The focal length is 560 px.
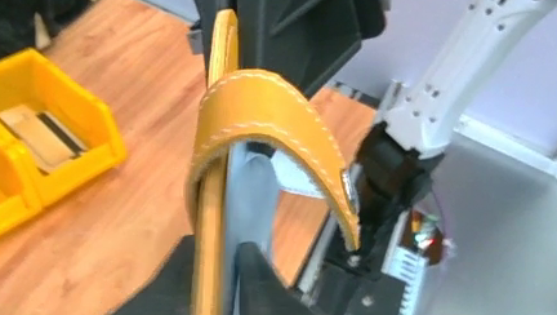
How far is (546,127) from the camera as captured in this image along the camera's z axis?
0.91 meters

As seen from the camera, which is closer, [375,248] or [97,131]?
[97,131]

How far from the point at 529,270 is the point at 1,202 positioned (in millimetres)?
657

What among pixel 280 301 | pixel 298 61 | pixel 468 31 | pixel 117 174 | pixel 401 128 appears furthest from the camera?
pixel 117 174

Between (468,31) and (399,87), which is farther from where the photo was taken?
(399,87)

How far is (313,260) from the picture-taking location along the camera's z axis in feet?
2.19

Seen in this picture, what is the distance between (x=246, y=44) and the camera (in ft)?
0.50

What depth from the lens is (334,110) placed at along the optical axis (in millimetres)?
873

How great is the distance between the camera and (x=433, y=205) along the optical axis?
2.566 feet

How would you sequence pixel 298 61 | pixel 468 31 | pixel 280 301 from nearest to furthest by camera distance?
pixel 280 301 < pixel 298 61 < pixel 468 31

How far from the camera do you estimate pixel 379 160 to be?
635 mm

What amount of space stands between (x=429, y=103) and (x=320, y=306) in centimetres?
24.8

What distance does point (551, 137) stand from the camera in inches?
36.06

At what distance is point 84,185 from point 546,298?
23.08 inches

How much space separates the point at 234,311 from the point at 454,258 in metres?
0.66

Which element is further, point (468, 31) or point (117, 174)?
point (117, 174)

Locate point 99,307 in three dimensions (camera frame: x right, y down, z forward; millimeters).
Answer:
(-182, 153, 548)

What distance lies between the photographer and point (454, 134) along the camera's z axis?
90.5cm

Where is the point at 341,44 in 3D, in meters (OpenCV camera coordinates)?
(0.021, -0.039, 0.199)

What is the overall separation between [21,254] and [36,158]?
13.3 centimetres

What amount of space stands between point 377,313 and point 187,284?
563 mm

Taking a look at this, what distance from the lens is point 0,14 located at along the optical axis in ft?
2.21

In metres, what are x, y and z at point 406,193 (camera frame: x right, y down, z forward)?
(0.139, 0.040, 0.629)
